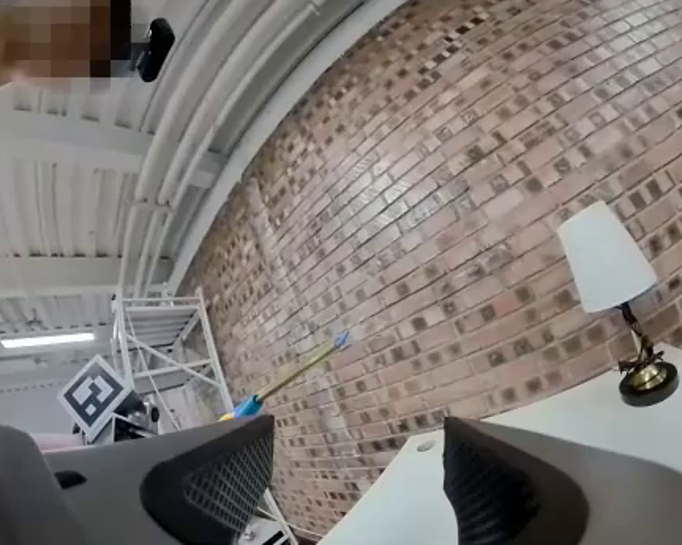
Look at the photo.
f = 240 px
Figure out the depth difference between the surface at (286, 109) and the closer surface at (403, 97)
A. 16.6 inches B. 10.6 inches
A. 16.6 inches
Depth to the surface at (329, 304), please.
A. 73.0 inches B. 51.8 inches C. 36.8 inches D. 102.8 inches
C. 36.8 inches
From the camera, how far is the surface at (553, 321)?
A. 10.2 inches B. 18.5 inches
B. 18.5 inches
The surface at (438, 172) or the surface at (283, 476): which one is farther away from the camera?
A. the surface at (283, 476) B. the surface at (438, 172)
A. the surface at (283, 476)
